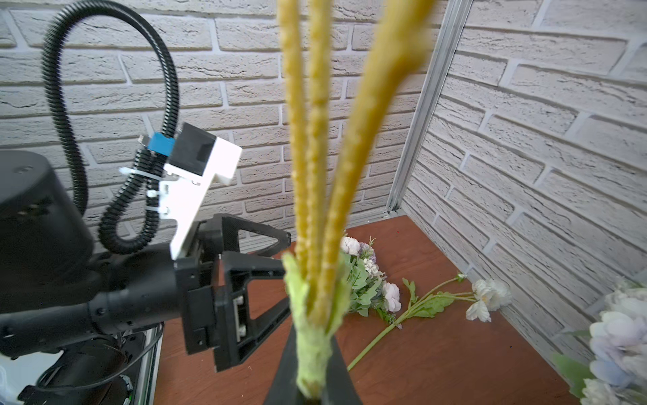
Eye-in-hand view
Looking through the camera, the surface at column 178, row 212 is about 173 mm away.
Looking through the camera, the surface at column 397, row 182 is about 773 mm away.
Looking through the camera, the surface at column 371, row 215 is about 818 mm away.
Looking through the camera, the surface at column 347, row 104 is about 558 mm away.
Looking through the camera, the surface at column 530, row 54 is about 423 mm away.
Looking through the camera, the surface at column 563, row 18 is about 376 mm away.
